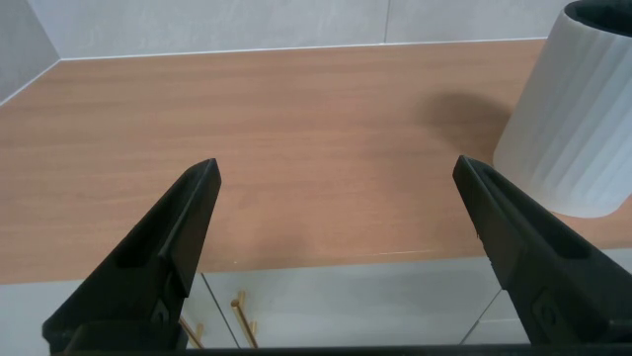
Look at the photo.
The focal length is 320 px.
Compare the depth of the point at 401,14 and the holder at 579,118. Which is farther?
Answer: the point at 401,14
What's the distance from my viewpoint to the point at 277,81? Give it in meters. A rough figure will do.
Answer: 0.64 metres
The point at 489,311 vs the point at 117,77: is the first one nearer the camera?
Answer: yes
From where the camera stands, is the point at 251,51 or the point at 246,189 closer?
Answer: the point at 246,189
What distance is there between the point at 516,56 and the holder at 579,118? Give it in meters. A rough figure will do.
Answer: 0.51 metres
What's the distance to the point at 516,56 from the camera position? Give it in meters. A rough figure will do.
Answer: 0.73 metres
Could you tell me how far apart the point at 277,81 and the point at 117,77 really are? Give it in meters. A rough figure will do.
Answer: 0.34 metres
